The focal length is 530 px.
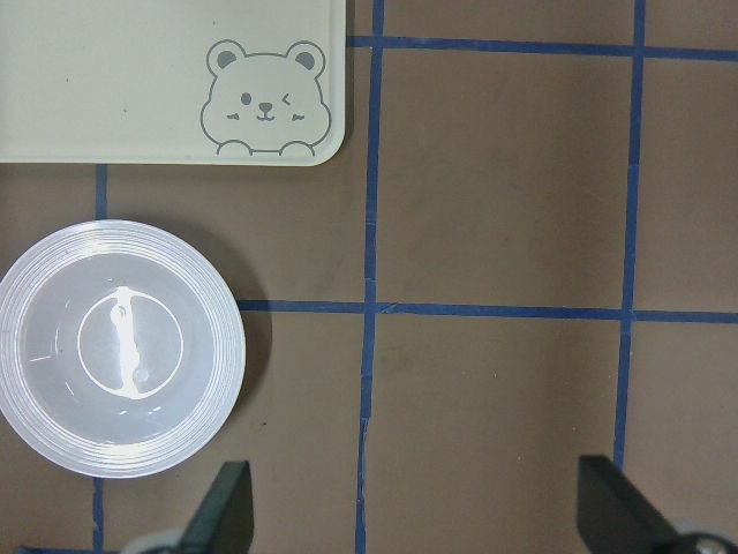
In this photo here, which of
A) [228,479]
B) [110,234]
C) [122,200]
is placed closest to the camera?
[228,479]

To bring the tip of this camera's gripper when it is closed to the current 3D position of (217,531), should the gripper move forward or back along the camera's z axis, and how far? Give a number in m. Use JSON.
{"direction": "back", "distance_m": 0.044}

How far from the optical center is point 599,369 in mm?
500

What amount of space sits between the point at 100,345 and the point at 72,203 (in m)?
0.131

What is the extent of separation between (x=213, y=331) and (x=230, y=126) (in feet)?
0.602

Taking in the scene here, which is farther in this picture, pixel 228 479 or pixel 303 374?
pixel 303 374

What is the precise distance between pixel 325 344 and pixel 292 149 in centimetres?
18.0

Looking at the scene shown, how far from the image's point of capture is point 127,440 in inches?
18.64

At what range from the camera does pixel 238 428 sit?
49.6cm

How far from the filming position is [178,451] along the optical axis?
18.47 inches

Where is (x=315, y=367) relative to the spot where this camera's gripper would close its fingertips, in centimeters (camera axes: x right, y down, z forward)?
(-6.7, 2.7, 33.4)

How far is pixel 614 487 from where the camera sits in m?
0.128

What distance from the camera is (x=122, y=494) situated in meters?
0.496

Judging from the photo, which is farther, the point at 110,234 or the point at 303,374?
the point at 303,374

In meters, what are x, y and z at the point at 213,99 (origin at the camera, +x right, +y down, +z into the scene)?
(-0.145, -0.155, 0.476)

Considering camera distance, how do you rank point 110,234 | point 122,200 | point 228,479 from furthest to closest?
point 122,200 > point 110,234 > point 228,479

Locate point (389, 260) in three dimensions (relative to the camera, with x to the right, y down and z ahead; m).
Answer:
(0.012, -0.012, 0.490)

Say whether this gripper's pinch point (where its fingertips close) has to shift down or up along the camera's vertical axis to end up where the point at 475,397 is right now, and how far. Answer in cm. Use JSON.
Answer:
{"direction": "down", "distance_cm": 5.6}

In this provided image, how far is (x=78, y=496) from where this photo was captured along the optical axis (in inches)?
19.51

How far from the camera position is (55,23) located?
0.468 metres

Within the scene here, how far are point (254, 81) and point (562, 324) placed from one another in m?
0.358

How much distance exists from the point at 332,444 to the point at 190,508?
0.478 feet

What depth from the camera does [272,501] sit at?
499 millimetres

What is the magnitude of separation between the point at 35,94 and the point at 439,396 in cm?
45.5

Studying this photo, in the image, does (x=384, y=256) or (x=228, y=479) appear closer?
(x=228, y=479)

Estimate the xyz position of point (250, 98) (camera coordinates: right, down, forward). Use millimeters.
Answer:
(-112, -156, 477)

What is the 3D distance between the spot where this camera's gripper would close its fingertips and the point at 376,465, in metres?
0.361
